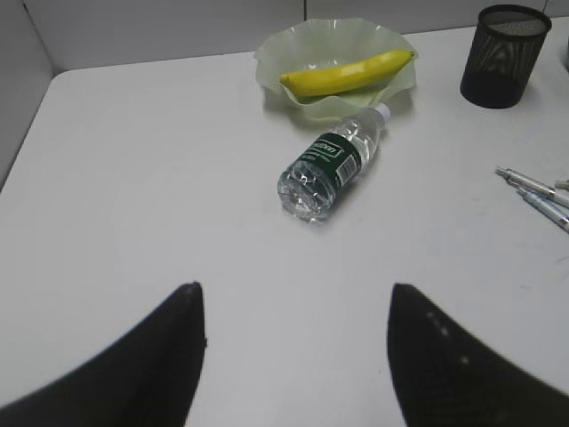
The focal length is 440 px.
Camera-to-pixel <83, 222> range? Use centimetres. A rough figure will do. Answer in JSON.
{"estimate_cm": 48}
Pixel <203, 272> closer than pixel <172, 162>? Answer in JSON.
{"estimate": true}
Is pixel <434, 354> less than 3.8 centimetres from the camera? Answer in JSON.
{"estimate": false}
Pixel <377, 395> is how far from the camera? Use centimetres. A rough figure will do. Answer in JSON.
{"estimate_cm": 34}
